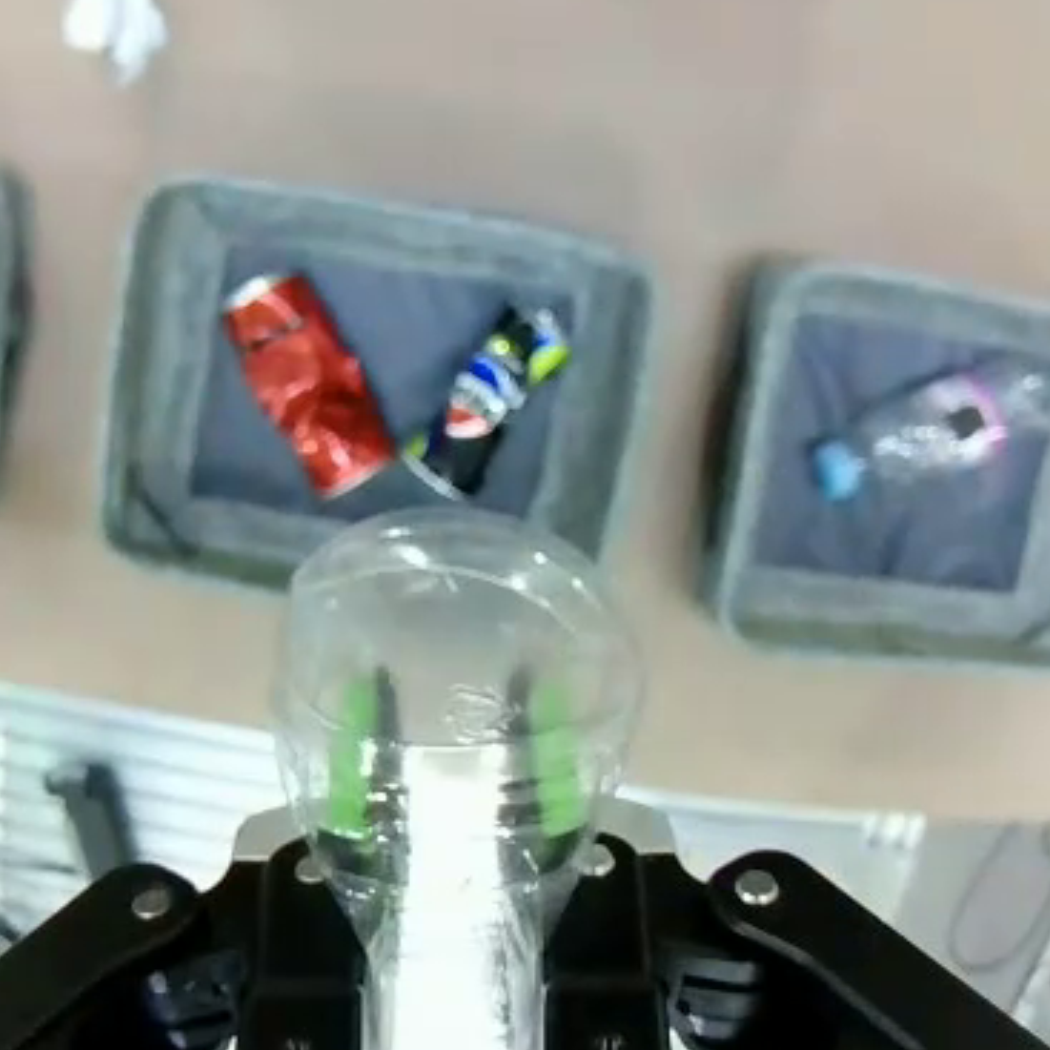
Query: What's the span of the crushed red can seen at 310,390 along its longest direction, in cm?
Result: about 12.8 centimetres
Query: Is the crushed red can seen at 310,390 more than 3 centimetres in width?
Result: yes
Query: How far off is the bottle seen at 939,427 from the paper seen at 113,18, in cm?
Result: about 53.8 centimetres
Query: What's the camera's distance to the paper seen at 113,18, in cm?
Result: about 55.3 centimetres
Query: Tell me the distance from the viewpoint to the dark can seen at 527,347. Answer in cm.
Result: about 56.3 centimetres
